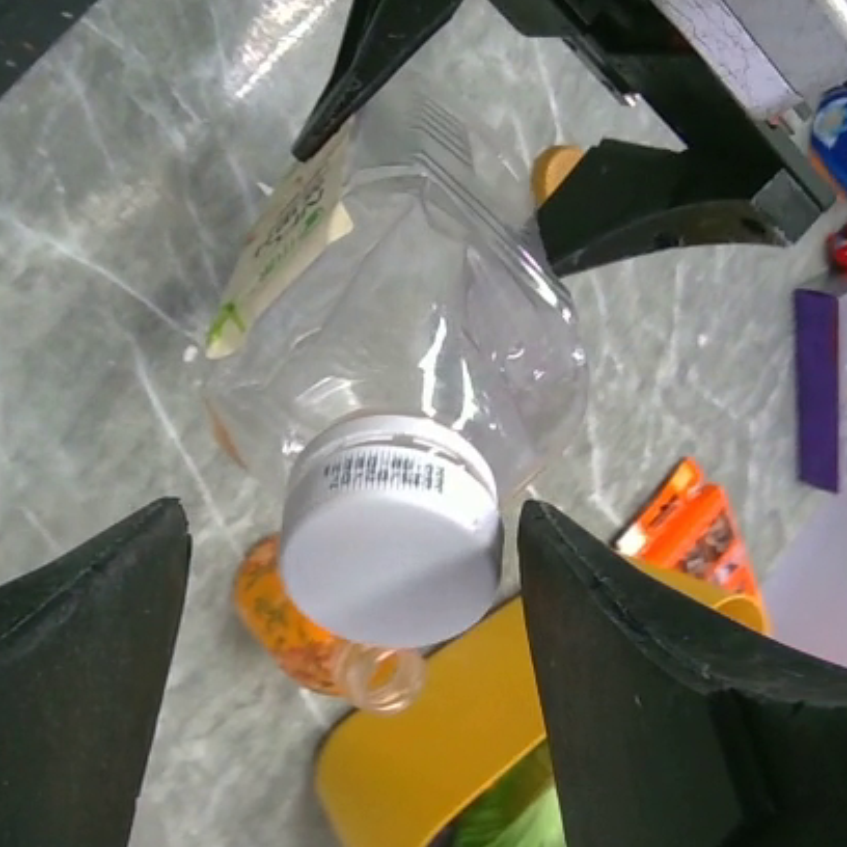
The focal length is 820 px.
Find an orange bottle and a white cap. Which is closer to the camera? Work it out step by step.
Orange bottle: pixel (374, 677), depth: about 37.8 cm
White cap: pixel (393, 522), depth: about 14.0 cm
Comparison: 14.0 < 37.8
Closer to the camera: white cap
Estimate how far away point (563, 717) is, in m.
0.112
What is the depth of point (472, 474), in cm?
15.2
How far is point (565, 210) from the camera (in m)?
0.284
